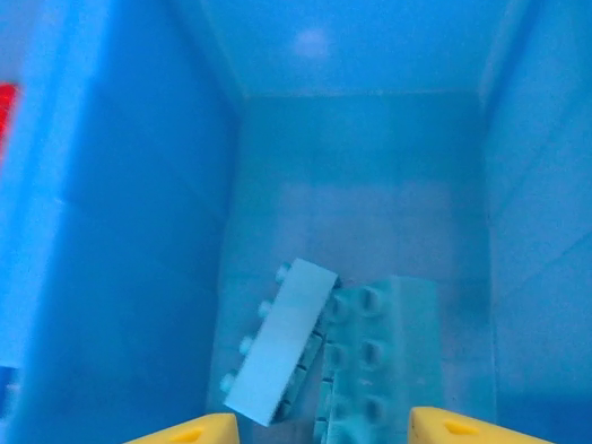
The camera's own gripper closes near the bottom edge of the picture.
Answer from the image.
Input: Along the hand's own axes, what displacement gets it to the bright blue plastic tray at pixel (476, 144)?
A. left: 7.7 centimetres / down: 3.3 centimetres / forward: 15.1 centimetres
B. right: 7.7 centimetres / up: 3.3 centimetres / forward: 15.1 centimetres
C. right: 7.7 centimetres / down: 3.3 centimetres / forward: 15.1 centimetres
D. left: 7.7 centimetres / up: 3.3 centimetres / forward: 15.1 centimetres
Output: B
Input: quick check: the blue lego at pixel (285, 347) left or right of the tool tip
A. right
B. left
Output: B
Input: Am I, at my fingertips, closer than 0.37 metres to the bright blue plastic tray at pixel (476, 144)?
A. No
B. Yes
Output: B
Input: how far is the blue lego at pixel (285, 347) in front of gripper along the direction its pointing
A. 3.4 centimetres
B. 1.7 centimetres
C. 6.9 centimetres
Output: C
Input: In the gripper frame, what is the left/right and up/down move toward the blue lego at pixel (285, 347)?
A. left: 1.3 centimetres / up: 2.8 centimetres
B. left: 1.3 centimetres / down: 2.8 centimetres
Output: B
